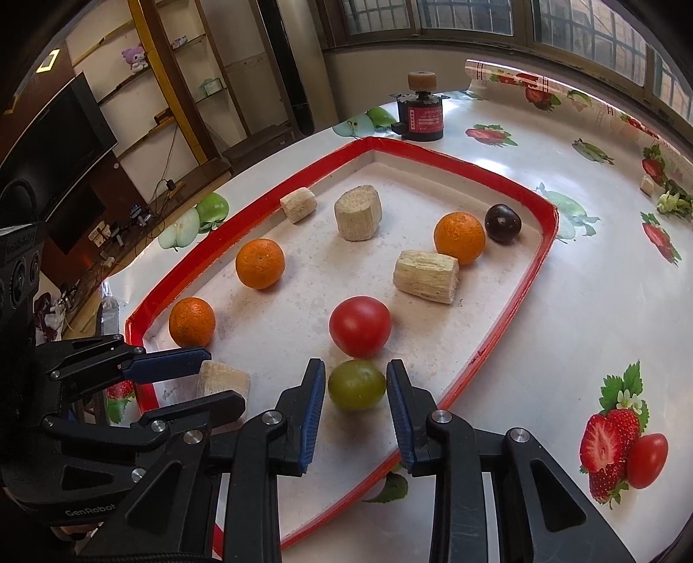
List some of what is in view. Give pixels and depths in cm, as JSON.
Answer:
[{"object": "dark plum", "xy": [503, 223], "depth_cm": 16.0}, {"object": "red-rimmed tray", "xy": [547, 243], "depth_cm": 13.8}, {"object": "green fruit", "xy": [356, 384], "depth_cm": 11.3}, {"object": "red tomato", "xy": [360, 327], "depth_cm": 13.0}]

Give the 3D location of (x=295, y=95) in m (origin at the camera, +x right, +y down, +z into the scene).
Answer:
(-0.390, -1.358, 1.374)

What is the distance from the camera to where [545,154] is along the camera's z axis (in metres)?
0.241

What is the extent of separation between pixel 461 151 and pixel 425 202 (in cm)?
12.4

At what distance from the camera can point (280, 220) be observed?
23.1 centimetres

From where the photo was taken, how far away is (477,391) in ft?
0.409

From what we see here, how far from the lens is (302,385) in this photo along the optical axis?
0.099m

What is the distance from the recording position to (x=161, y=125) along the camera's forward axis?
1173 mm

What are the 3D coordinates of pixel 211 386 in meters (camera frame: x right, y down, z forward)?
(-0.076, 0.047, 0.123)

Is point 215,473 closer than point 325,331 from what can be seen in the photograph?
Yes

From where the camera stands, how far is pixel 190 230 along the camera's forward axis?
248mm

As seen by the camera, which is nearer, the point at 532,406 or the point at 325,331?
the point at 532,406

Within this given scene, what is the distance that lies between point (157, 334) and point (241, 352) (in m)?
0.100

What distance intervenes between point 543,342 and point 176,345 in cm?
25.9

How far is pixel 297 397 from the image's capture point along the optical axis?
91mm

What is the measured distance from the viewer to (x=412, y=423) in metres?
0.077

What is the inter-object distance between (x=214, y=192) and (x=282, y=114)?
1976mm

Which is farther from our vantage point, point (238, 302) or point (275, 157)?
point (275, 157)
